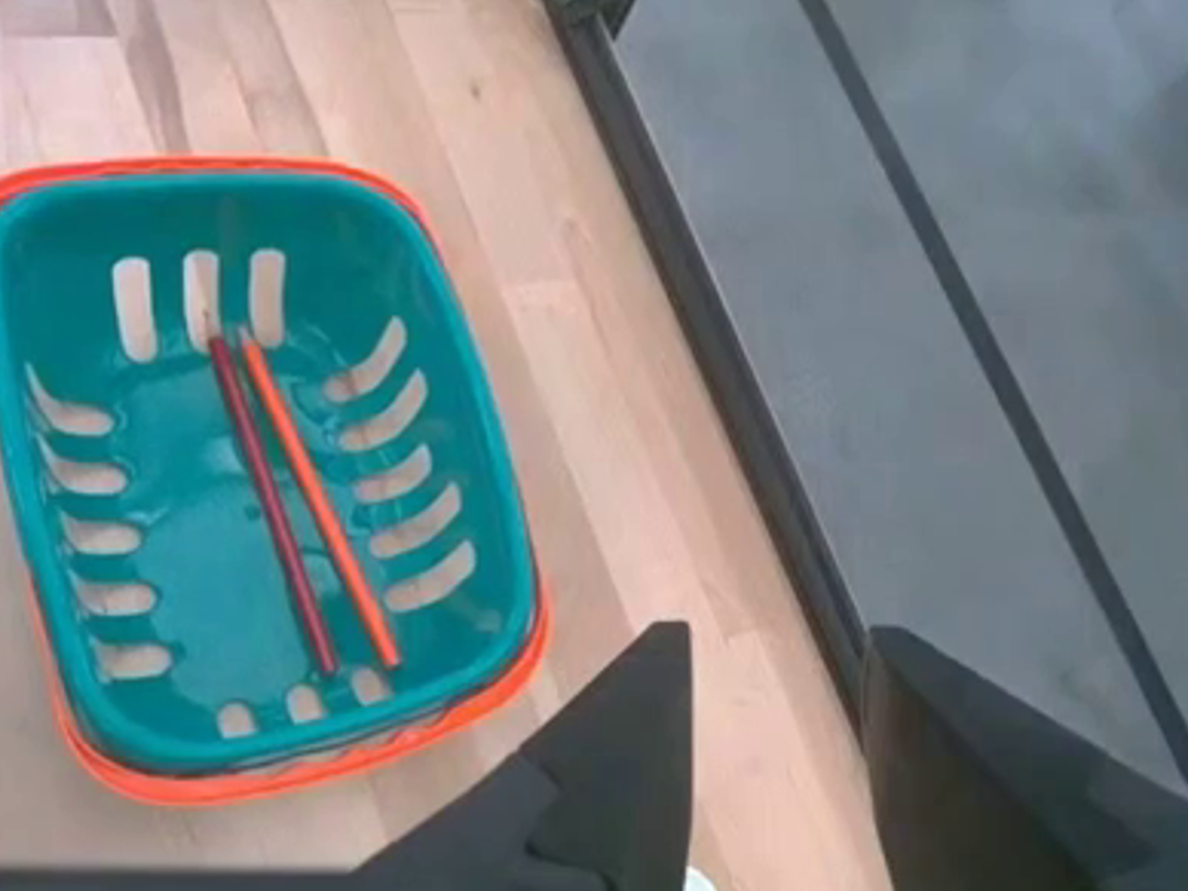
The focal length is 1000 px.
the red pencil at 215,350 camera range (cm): 44.5
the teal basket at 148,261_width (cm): 16.1
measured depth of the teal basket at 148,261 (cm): 39.8
